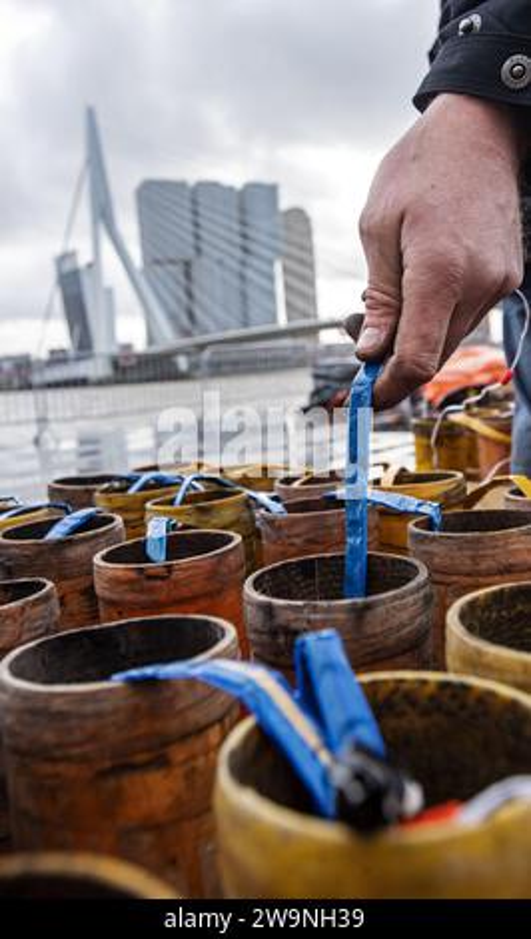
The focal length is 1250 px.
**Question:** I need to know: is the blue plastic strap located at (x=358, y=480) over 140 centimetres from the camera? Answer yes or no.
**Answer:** No.

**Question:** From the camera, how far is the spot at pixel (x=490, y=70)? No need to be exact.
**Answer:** 68 centimetres.

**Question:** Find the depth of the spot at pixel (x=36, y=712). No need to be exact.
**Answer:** 49 centimetres.

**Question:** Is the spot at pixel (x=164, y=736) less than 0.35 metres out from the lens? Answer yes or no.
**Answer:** No.

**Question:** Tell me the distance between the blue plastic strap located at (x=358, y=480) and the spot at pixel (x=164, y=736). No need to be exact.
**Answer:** 17 centimetres.

